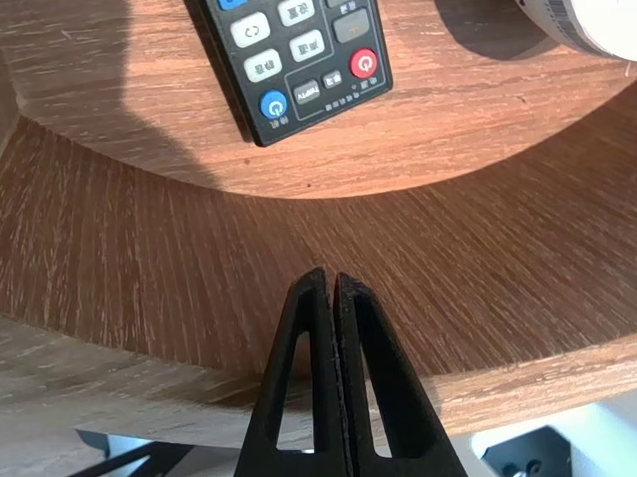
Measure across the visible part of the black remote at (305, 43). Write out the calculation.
Actual size ≈ 4.7 cm
Edge pixels: (227, 71), (379, 19)
Size in the image = sqrt((379 - 227)^2 + (71 - 19)^2) = 161 px
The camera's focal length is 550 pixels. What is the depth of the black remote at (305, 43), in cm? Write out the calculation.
Distance = focal length * actual size / size in the image = 550 * 4.7 / 161 = 16.1 cm
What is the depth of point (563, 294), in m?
0.15
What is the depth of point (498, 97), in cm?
20.3
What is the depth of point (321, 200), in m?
0.20
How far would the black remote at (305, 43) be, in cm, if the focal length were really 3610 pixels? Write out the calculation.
Distance = focal length * actual size / size in the image = 3610 * 4.7 / 161 = 105.4 cm
